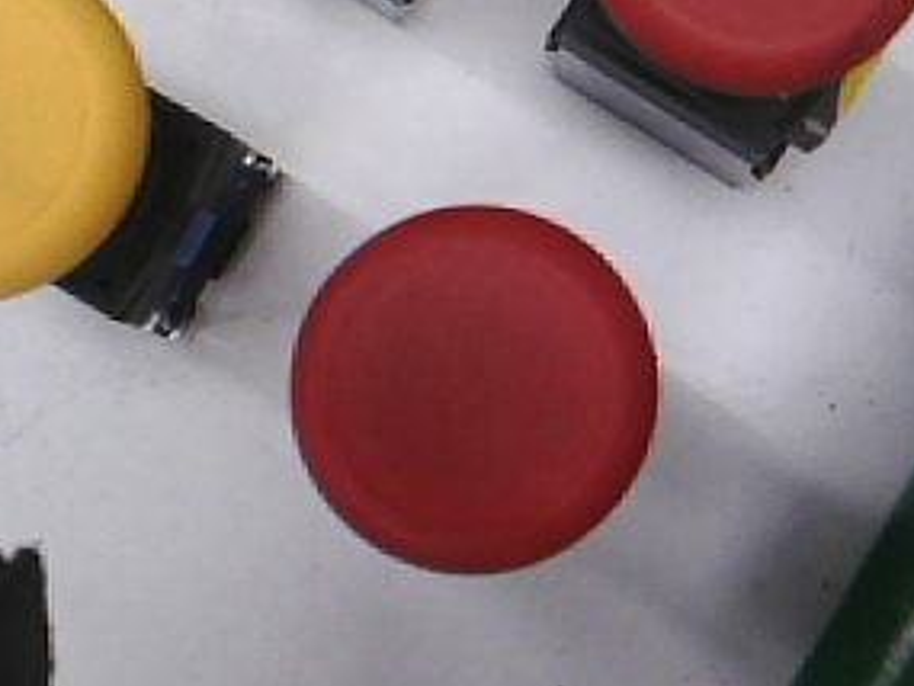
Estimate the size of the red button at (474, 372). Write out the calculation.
Real span: about 3.7 cm
Opposite edges: (474, 209), (474, 572)
Span in pixels = 572 - 209 = 363 px
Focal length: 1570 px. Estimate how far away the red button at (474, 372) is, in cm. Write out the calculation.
Depth = focal length * real span / span in pixels = 1570 * 3.7 / 363 = 16.0 cm
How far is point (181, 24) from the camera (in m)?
0.241
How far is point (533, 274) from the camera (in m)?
0.162
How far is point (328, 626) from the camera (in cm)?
23.4
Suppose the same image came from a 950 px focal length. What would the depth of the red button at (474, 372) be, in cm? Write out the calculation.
Depth = focal length * real span / span in pixels = 950 * 3.7 / 363 = 9.7 cm
